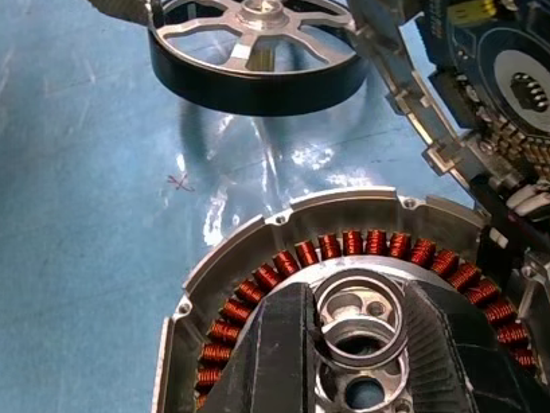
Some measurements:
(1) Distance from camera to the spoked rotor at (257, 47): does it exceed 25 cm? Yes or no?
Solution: no
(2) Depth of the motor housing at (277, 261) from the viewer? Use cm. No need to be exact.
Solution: About 14 cm.
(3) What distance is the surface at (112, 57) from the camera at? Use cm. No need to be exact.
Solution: It's roughly 26 cm from the lens.
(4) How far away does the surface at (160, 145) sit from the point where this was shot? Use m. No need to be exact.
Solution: It's 0.21 m away.
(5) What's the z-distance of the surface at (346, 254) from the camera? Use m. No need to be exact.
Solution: Its depth is about 0.13 m.
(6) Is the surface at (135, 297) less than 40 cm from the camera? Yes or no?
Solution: yes
